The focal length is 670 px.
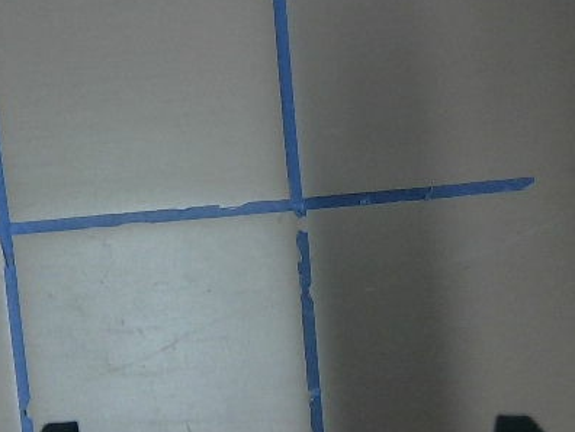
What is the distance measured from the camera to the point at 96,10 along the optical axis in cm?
52.0

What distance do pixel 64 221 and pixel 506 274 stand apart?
0.360 meters

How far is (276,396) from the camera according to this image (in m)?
0.565

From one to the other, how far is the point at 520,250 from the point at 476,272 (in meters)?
0.038

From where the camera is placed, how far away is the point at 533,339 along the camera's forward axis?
1.862ft

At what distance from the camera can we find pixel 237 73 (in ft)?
1.742

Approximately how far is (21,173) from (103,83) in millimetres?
101

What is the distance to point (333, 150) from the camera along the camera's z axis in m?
0.542

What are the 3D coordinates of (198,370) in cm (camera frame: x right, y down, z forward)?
(-7.4, 12.8, 56.0)

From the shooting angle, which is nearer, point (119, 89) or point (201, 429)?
point (119, 89)

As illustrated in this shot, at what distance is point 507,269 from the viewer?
55.9 centimetres

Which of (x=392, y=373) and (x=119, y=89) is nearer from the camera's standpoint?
(x=119, y=89)

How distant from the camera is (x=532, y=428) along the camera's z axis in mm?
142

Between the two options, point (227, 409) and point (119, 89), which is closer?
point (119, 89)

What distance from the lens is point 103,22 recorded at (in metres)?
0.521

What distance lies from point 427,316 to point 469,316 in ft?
0.110

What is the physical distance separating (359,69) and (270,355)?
24.3cm

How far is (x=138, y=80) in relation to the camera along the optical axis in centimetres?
52.8

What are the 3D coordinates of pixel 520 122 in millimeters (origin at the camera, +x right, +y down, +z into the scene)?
(183, -74, 546)

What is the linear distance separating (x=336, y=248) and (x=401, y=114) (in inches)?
4.67

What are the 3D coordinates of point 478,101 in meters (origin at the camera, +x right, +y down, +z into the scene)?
(0.150, -0.091, 0.542)
